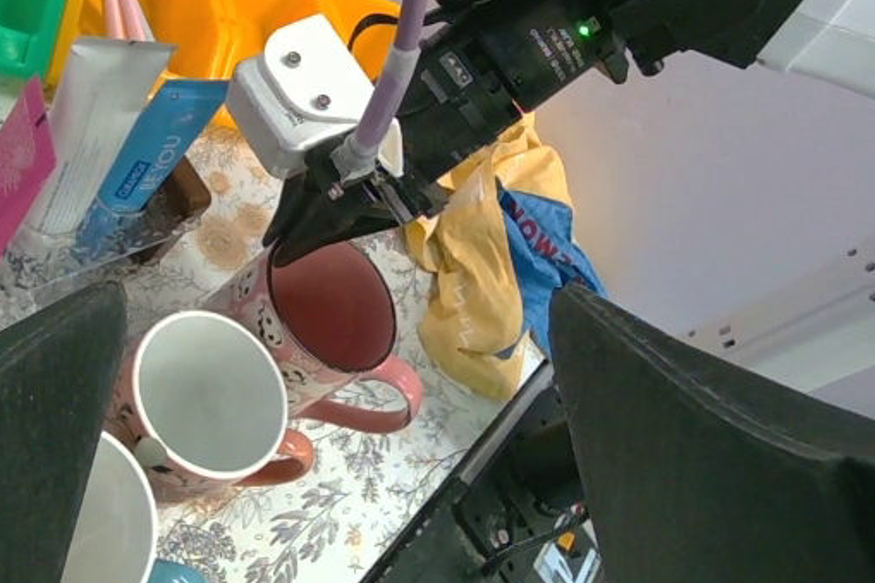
The gap between the jaw tips and the blue mug at (116,576) is about 20.4 cm.
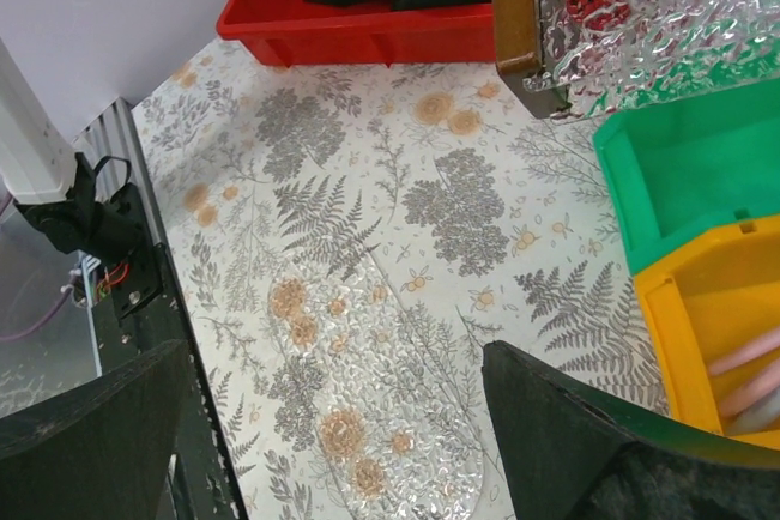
The gap between the jaw tips and the yellow bin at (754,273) is about 31.0 cm.
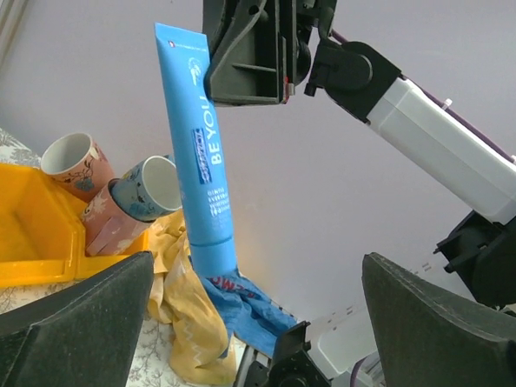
The gap between the jaw tips and the blue tube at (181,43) is about 13.8 cm.
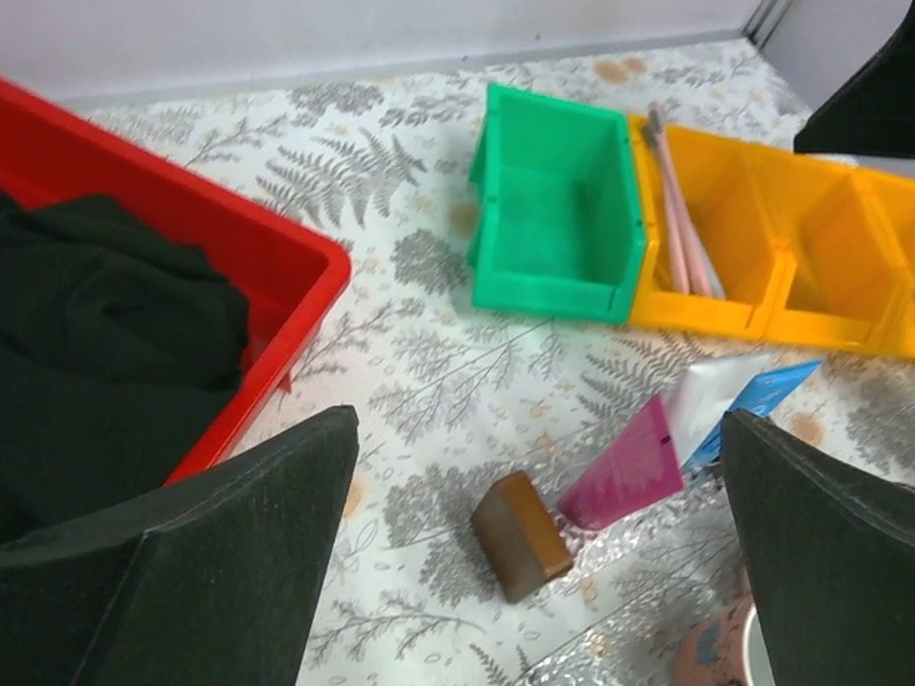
The gap between the jaw tips and the mug is about 23.4 cm.
